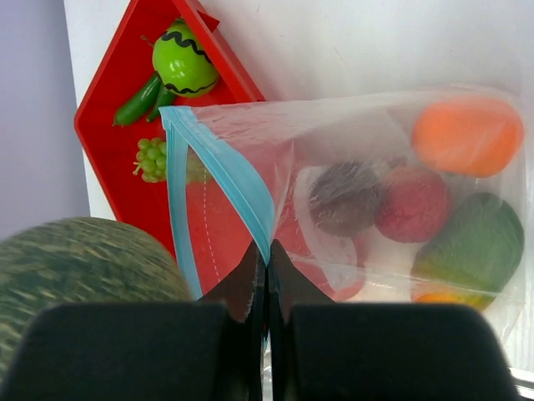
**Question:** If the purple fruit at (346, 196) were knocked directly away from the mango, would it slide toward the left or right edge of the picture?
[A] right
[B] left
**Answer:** [B]

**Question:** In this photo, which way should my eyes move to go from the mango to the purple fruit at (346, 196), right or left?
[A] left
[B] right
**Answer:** [A]

